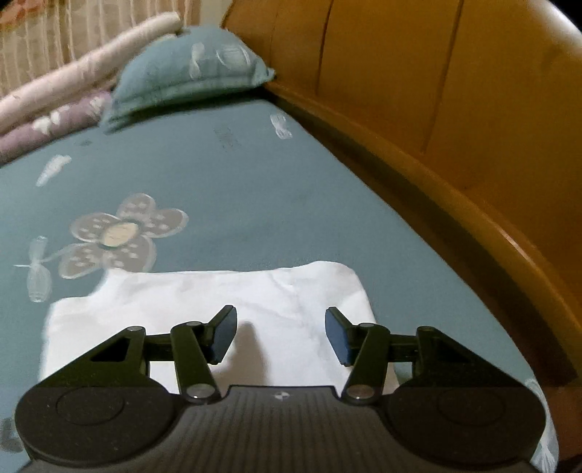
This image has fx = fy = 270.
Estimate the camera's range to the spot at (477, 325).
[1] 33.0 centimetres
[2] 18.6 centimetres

2

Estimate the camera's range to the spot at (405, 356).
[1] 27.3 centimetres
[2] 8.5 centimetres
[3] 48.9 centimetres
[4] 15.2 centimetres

2

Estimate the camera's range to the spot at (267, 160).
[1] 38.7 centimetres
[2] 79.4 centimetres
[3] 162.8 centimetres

1

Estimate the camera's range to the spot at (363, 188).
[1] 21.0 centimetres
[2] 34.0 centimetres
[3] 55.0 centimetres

2

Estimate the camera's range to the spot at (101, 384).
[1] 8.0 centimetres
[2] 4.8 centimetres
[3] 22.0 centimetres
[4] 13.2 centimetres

2

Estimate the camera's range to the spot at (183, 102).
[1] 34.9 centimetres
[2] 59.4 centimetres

2

